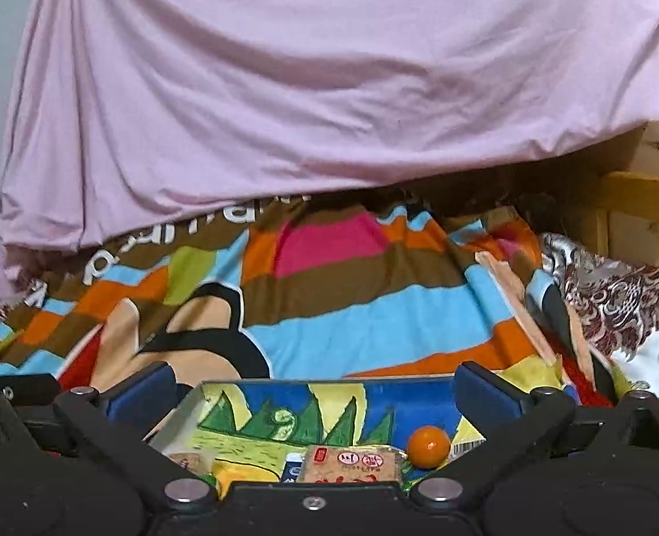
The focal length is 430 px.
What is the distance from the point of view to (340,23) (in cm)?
57.3

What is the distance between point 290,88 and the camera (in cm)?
62.0

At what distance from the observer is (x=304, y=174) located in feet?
2.00

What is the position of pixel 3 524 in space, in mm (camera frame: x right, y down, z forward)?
(-43, 35, 38)

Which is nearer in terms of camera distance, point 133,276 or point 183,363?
point 183,363

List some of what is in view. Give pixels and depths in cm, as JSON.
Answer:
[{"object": "tan packet", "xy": [347, 463], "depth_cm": 29.9}]

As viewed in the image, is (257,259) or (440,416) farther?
(257,259)

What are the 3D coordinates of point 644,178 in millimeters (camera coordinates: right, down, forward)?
(398, -109, 430)

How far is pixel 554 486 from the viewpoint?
5.3 centimetres

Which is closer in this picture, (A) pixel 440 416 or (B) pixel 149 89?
(A) pixel 440 416

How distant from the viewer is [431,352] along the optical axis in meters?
0.42

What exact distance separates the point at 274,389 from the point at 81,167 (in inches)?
26.98

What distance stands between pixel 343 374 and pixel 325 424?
0.07 metres

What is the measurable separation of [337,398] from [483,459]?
34.2 centimetres

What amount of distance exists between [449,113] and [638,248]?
12.83 inches

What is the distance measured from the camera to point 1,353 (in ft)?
1.60

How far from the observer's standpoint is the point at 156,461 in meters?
0.06

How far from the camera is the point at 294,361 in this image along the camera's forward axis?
1.488 feet
